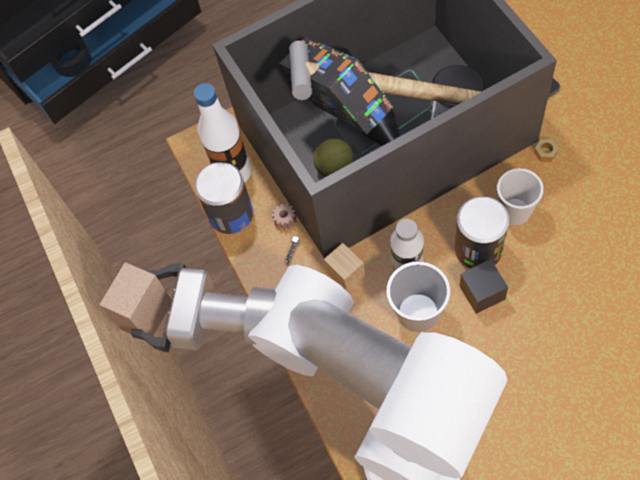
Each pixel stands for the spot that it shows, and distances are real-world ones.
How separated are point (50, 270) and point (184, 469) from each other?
1.22 m

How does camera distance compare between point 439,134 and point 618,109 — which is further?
point 618,109

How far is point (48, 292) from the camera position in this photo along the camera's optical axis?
2.45 m

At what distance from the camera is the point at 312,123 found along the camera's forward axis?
61.07 inches

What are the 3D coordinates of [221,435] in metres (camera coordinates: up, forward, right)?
(-0.476, 2.246, -0.240)

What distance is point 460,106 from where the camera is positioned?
1284 mm

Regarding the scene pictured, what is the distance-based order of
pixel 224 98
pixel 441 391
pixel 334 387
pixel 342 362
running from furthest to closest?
pixel 224 98 > pixel 334 387 > pixel 342 362 > pixel 441 391

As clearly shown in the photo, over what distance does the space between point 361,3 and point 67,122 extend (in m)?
1.47

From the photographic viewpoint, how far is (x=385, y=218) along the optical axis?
1.43 m

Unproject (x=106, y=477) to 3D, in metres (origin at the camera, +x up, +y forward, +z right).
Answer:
(-0.573, 2.229, -0.515)

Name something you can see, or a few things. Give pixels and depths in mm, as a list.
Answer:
- can (224, 197): 1384 mm
- bottle (220, 132): 1380 mm

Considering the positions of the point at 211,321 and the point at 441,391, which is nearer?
the point at 441,391

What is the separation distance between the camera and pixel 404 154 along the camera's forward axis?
50.84 inches

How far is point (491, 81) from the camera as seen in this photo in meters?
1.51

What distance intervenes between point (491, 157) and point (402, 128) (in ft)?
0.54

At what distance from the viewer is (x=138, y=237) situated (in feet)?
8.20

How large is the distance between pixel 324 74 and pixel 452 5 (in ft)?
1.06

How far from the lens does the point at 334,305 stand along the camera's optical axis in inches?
47.55
